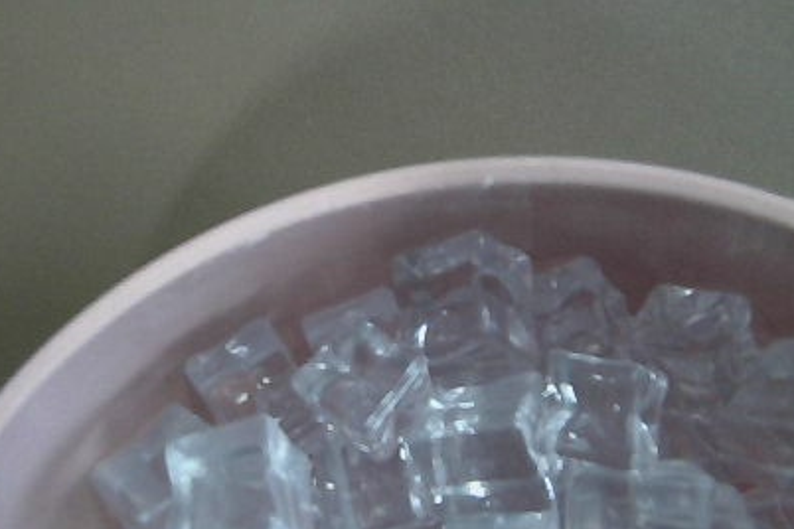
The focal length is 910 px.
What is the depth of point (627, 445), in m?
0.165
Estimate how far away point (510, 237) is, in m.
0.173
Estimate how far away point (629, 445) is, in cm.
16.5
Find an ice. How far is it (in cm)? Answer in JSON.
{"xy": [238, 526], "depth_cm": 15.7}
